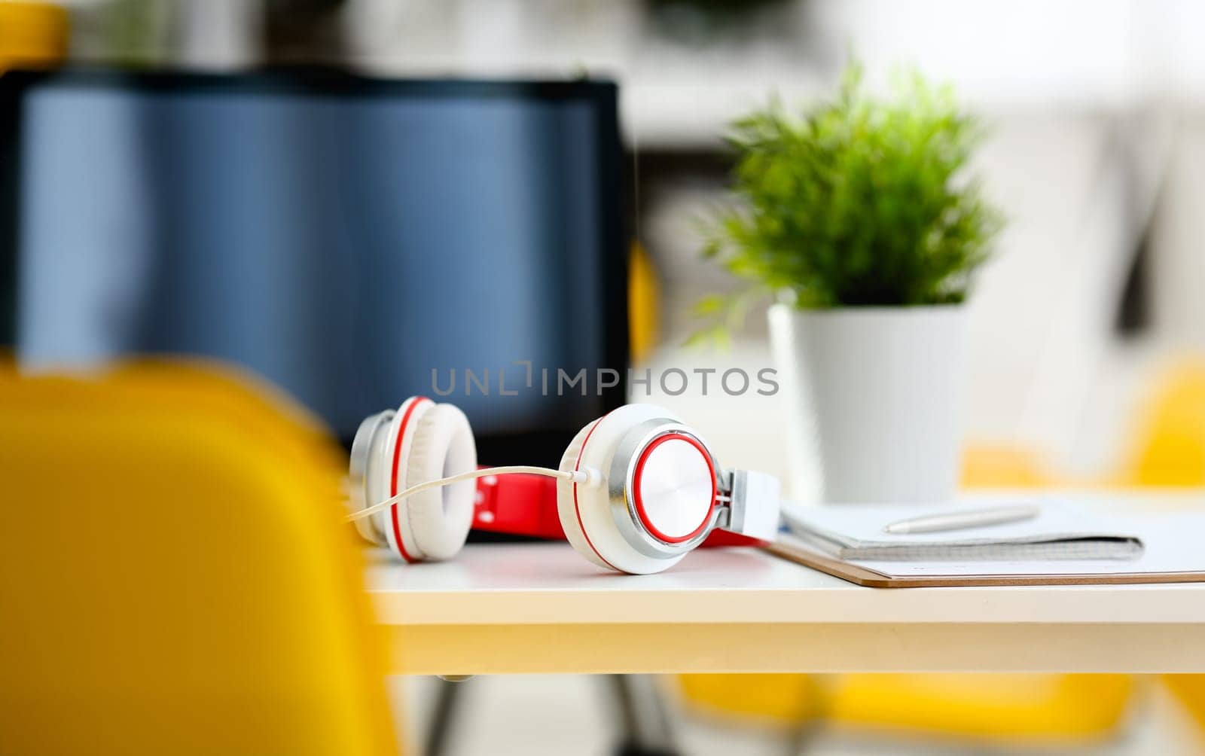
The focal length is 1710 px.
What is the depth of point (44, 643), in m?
0.526
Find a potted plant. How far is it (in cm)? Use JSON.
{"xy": [863, 277], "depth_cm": 96.6}
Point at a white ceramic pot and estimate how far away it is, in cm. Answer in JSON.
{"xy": [871, 401], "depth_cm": 94.6}
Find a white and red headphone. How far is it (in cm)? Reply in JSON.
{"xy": [593, 490], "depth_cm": 77.1}
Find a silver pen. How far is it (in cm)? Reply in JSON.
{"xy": [964, 519], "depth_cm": 82.8}
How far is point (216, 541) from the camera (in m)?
0.520
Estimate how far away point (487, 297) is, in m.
0.971
